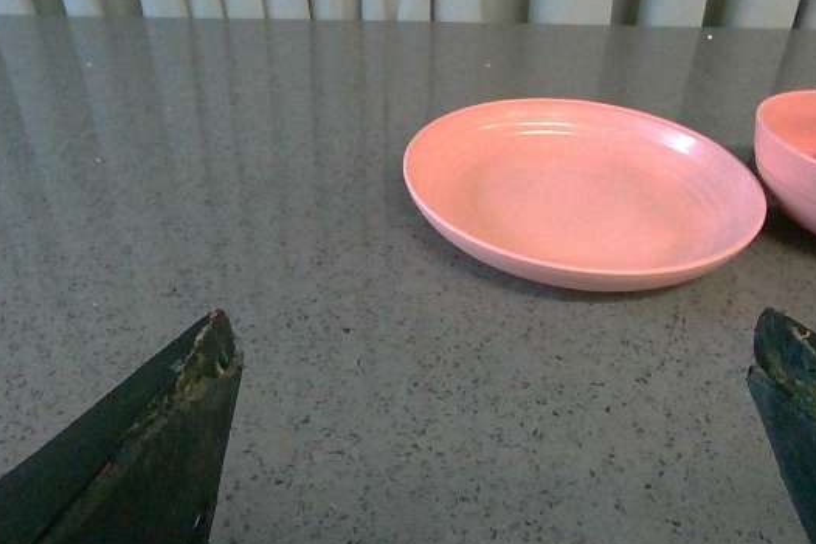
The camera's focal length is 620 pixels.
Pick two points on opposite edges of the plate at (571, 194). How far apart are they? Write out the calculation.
True size ≈ 18.3 cm
Opposite edges: (403, 169), (761, 220)
Size in the image = √((761 - 403)² + (220 - 169)²) = 362 px
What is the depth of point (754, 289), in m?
0.299
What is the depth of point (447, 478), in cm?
20.7
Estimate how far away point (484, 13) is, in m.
0.731
